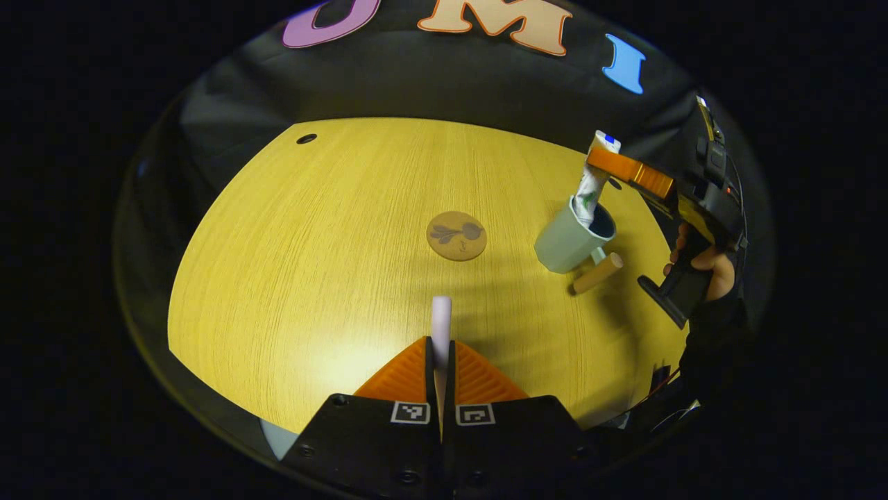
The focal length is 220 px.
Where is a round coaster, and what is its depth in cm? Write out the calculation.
Position in the image: (454, 231)
Edges: (429, 222), (483, 249)
Span in the image = √((483 − 429)² + (249 − 222)²) = 60 px
Actual span ≈ 8.7 cm
Distance = focal length × actual span / span in the image = 220 × 8.7 / 60 = 31.9 cm
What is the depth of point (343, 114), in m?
0.457
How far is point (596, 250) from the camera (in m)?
0.226
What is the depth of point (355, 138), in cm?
43.2
